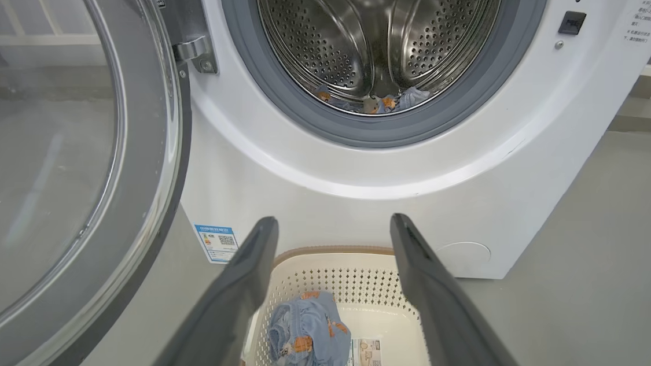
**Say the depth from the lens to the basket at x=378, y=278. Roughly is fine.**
491 mm

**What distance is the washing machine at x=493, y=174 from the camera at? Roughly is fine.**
379 mm

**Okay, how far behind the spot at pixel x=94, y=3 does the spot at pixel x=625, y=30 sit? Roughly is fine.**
63 mm

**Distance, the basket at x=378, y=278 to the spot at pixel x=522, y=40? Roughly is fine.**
395 mm

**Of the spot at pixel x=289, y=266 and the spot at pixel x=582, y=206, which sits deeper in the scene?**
The spot at pixel x=582, y=206

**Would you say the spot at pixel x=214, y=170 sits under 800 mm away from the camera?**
Yes

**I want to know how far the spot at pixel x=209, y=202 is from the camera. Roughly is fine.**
458 mm

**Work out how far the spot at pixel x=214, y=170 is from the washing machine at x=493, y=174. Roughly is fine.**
389 mm

